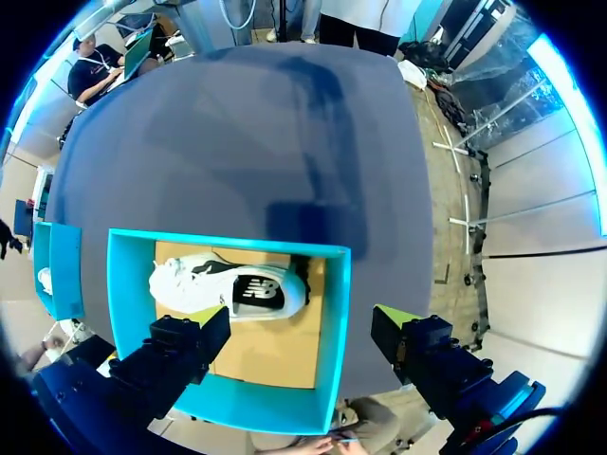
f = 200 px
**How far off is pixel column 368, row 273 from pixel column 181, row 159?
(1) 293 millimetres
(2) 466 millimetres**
(2)

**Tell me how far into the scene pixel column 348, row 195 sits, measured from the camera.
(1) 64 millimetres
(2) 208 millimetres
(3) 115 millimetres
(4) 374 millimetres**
(4)

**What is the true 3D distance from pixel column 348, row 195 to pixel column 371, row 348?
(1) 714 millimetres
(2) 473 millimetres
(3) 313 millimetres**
(3)

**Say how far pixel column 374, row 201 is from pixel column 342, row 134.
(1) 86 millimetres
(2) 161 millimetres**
(2)

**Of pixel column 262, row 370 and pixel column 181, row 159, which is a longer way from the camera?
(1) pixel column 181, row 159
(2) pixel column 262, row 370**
(1)

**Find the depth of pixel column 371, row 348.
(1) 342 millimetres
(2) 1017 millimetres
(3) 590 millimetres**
(1)

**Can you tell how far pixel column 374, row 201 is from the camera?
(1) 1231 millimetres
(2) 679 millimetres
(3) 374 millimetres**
(3)

